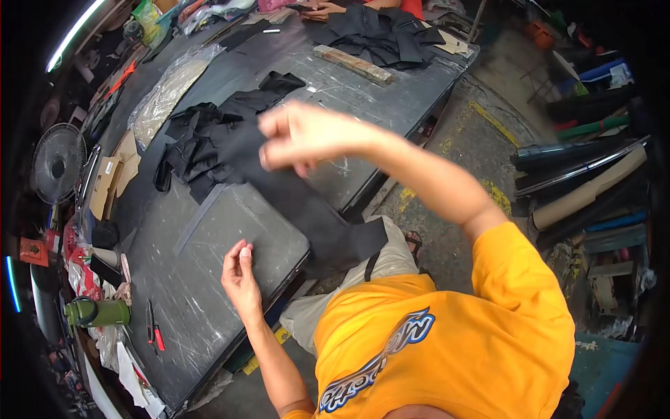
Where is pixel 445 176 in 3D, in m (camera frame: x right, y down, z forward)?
(0.144, -0.056, 0.252)

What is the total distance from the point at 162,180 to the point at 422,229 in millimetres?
1305

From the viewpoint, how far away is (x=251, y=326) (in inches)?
13.20

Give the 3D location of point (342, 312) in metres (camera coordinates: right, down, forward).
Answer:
(0.013, 0.177, 0.383)

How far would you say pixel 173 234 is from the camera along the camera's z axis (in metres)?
0.466

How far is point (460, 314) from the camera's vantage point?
8.54 inches

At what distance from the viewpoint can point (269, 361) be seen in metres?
0.335

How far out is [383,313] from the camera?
13.10 inches

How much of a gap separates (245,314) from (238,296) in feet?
0.121

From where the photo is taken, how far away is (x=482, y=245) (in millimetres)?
229

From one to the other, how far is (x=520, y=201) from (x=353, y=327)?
5.713ft

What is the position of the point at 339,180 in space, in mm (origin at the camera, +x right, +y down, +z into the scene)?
(7, -80, 436)

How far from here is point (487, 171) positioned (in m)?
1.308

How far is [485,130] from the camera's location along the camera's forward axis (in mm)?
1336

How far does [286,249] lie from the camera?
0.412 m

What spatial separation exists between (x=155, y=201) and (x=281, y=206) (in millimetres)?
540

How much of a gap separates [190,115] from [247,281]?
0.487m
